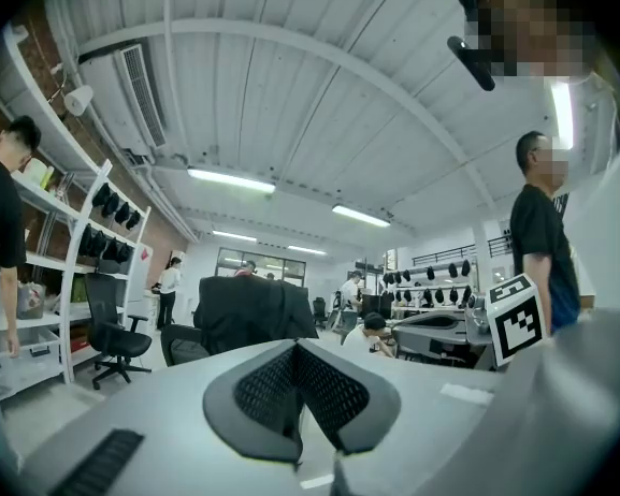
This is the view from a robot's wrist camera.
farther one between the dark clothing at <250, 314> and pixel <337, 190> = pixel <337, 190>
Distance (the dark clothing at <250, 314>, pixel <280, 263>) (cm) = 514
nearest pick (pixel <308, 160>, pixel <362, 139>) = pixel <362, 139>
